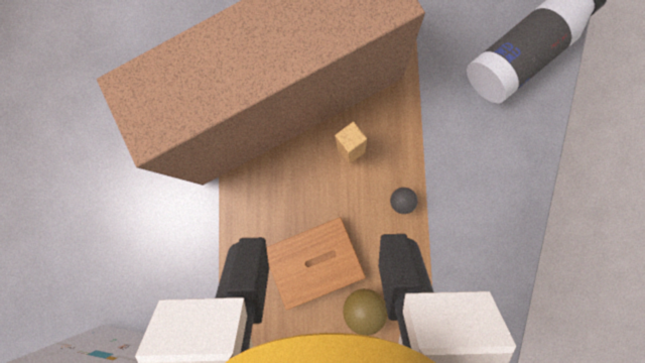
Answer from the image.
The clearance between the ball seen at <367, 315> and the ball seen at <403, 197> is 0.074 metres.
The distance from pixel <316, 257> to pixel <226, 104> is 0.167 metres.
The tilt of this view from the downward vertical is 8°.
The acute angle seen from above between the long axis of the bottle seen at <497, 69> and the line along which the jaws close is 38°.
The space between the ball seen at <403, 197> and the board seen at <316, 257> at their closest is 0.048 metres.
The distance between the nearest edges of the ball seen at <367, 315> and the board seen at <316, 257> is 0.007 metres.
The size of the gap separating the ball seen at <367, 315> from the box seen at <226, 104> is 0.159 metres.
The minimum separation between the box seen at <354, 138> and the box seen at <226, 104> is 0.029 metres.
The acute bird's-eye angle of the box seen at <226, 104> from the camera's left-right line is 28°.
